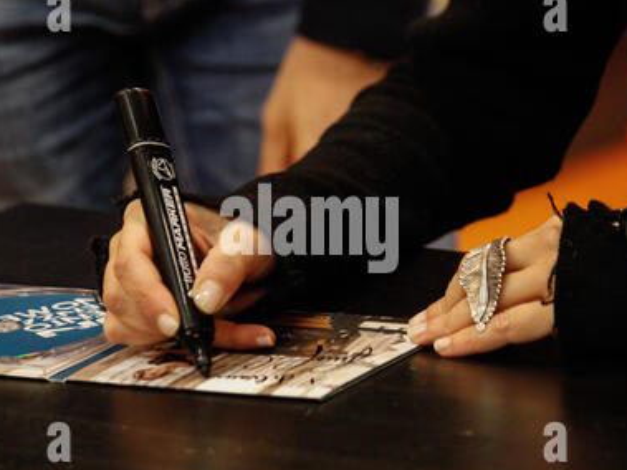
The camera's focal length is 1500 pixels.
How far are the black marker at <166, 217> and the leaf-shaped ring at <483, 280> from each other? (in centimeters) 14 cm
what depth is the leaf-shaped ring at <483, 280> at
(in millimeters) 665 mm
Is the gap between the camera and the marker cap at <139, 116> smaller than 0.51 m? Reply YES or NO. NO
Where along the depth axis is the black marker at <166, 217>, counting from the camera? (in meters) 0.66 m
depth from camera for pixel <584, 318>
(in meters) 0.63 m
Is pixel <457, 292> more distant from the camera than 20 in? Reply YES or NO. YES
